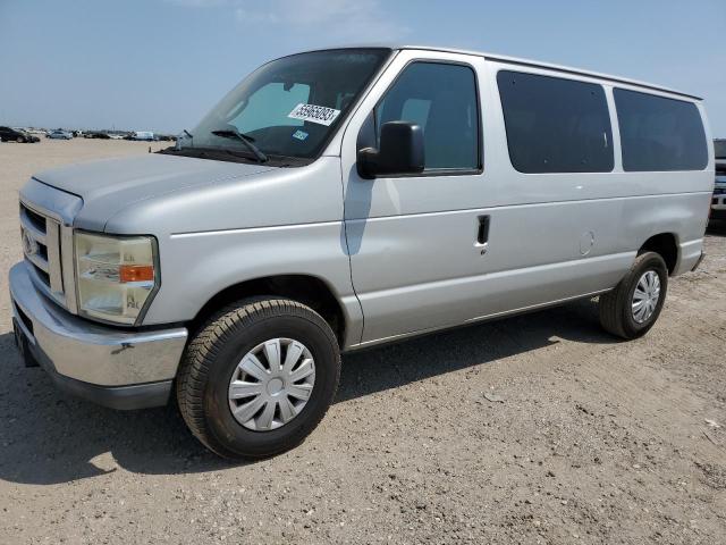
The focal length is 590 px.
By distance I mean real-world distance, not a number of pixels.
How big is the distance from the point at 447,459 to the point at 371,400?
77 cm

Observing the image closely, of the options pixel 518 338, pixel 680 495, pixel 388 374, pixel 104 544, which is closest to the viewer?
pixel 104 544

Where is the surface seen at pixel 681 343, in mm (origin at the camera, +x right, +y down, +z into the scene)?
(2764, 616, 5137)

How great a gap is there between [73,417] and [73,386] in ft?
2.62

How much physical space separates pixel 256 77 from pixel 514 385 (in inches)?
107

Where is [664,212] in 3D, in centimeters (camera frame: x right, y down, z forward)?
(254, -50, 498)

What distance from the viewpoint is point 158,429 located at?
10.7 feet

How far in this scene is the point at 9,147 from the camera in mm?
37406

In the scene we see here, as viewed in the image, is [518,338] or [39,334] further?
[518,338]

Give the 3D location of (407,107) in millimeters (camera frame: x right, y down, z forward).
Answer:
(252, -927, 3322)

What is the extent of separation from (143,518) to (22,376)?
176 centimetres

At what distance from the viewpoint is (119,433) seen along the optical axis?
10.5 ft

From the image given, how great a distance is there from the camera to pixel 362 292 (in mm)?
3199

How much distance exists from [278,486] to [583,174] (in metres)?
2.99

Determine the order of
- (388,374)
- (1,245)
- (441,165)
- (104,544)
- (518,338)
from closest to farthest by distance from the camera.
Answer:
(104,544) → (441,165) → (388,374) → (518,338) → (1,245)

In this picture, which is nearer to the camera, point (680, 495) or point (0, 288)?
point (680, 495)

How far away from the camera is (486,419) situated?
11.7 ft

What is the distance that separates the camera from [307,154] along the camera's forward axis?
302 cm

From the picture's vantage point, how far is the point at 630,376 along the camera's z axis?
438cm

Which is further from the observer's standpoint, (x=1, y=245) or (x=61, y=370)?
(x=1, y=245)

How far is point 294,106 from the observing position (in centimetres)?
338

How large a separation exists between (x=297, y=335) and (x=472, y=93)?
6.02ft

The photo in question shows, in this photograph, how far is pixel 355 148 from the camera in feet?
10.0
